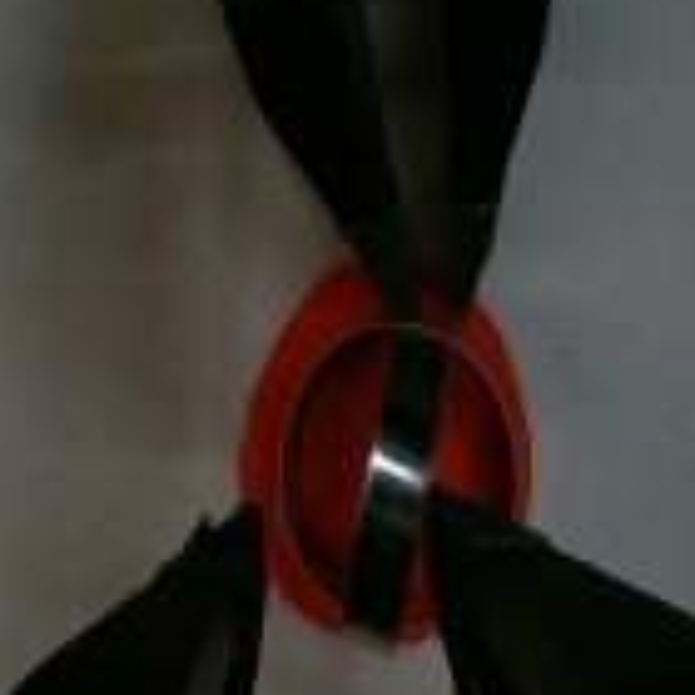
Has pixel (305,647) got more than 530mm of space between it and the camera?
no
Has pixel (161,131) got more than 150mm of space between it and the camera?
yes
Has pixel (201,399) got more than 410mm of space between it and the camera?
no
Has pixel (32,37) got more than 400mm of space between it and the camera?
no
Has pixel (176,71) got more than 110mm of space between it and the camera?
yes
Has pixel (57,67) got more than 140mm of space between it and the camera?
yes
